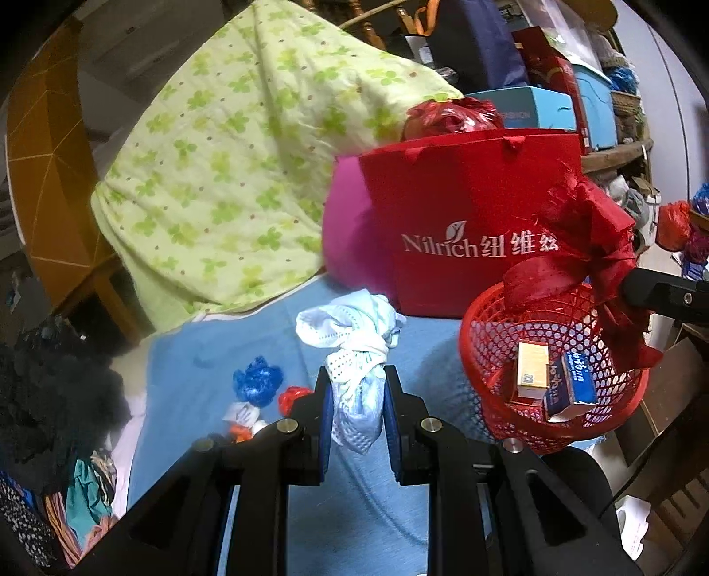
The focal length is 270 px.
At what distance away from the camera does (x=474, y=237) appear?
0.350 m

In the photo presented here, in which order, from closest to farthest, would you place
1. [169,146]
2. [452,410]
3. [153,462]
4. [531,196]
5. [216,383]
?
1. [531,196]
2. [452,410]
3. [153,462]
4. [216,383]
5. [169,146]

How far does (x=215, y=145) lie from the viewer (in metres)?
0.866

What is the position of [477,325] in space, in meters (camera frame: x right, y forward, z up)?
(0.153, 0.310, -0.028)

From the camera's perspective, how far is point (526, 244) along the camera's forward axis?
0.325m

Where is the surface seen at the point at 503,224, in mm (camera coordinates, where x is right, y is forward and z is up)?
(204, 319, 107)

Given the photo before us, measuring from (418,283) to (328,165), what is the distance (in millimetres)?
568

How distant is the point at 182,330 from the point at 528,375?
0.889 metres

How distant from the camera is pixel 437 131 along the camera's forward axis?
0.433m

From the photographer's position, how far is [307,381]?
49.0 cm

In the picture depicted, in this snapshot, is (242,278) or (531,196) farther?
(242,278)

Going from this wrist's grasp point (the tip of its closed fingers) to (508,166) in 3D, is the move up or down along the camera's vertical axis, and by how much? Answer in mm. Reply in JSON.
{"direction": "up", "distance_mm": 204}

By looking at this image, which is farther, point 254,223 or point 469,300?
point 254,223

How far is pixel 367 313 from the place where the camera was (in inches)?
5.04

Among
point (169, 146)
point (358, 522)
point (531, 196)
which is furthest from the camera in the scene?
point (169, 146)

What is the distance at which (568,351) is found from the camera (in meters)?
0.313

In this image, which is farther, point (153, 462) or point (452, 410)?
point (153, 462)

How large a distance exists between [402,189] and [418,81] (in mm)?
481

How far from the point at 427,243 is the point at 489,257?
0.100 metres

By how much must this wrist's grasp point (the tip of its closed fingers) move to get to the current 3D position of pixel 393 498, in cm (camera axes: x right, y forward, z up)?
(5.0, 13.7, -20.4)

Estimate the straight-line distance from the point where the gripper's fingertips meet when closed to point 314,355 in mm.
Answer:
428

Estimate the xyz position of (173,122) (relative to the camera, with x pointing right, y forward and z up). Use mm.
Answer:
(-761, 770, 766)

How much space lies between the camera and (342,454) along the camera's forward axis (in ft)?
1.113

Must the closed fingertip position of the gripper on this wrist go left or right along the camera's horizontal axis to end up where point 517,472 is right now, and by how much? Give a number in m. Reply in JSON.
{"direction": "right", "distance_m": 0.044}

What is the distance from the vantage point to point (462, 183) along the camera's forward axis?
0.302 metres

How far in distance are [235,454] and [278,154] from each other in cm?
112.2

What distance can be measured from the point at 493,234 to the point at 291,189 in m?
0.870
